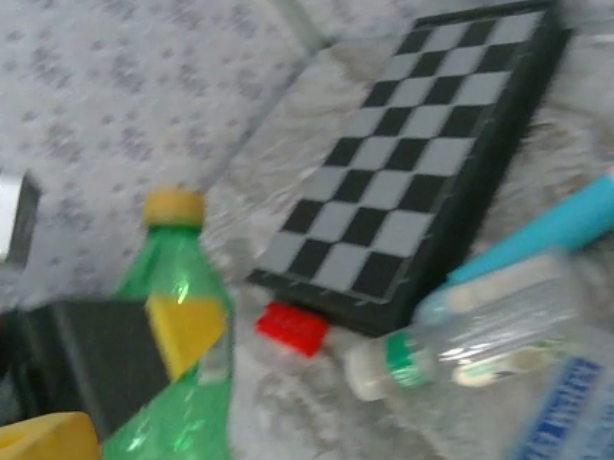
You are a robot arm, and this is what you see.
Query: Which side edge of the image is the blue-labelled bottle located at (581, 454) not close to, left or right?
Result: left
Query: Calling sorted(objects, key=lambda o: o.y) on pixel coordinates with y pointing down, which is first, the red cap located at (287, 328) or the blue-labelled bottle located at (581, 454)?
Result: the red cap
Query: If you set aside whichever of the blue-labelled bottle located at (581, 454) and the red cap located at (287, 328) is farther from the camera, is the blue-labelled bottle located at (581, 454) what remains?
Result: yes
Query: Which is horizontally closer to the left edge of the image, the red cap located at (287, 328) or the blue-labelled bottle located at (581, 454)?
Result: the red cap
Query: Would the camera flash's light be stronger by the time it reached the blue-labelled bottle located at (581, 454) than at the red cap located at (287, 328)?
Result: yes
